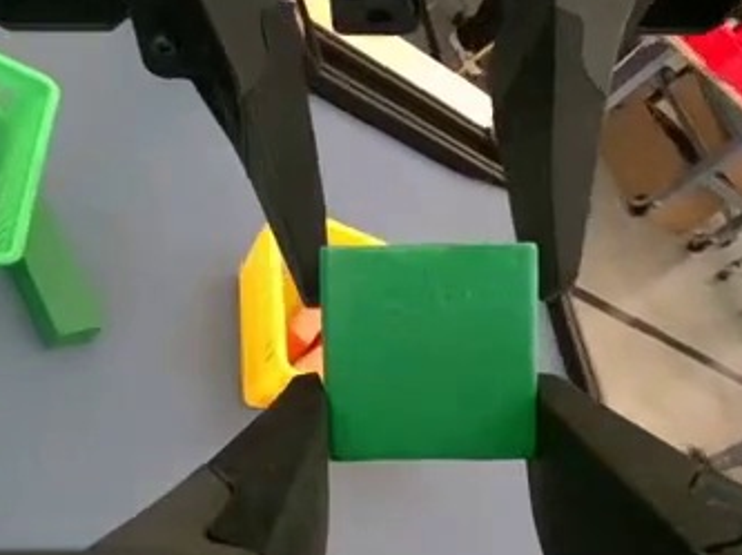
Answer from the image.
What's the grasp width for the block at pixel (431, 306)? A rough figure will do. Probably around 1 in.
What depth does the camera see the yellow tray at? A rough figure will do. 15 in, roughly.
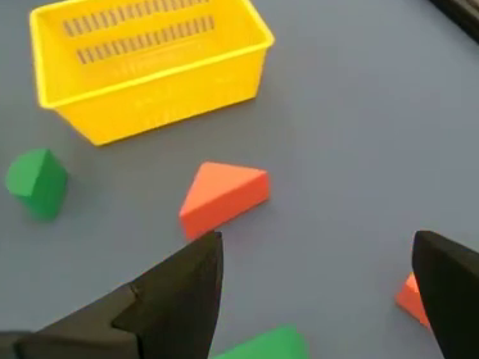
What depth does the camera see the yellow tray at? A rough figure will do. 14 in, roughly.
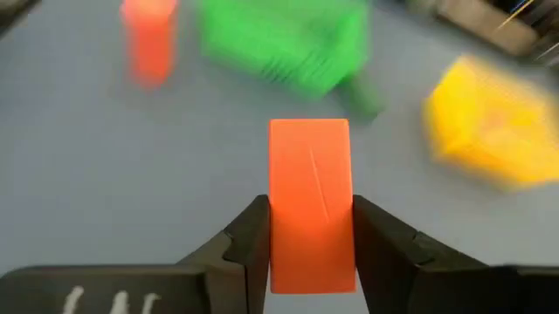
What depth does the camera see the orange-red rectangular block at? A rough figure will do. 4 in, roughly.
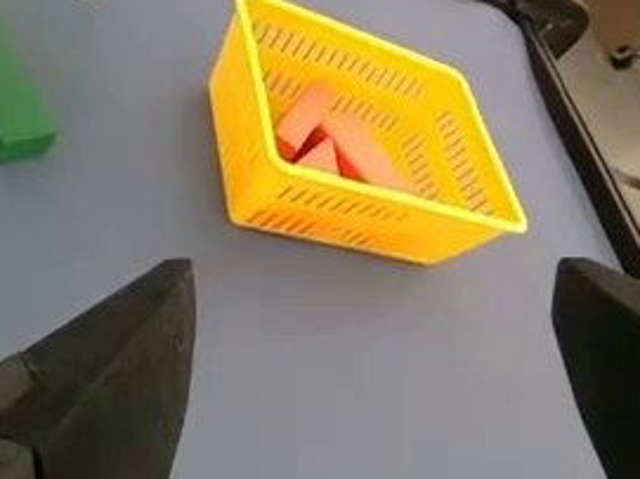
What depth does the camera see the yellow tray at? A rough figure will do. 15 in, roughly.
